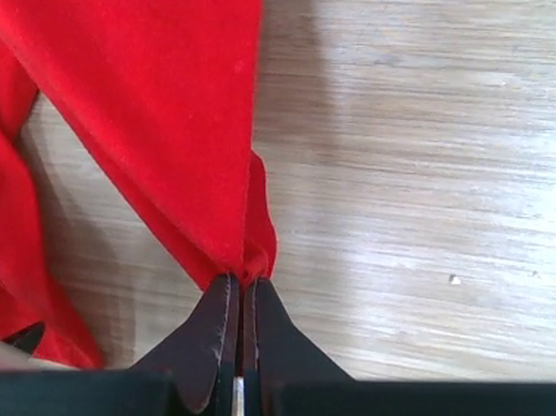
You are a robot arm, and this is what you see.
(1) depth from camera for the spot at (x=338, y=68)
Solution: Approx. 0.221 meters.
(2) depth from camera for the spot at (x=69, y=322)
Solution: Approx. 0.265 meters.
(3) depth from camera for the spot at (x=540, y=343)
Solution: Approx. 0.232 meters.
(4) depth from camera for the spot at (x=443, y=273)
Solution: Approx. 0.233 meters.
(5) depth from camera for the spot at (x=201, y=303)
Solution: Approx. 0.118 meters.
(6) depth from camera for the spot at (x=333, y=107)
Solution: Approx. 0.226 meters.
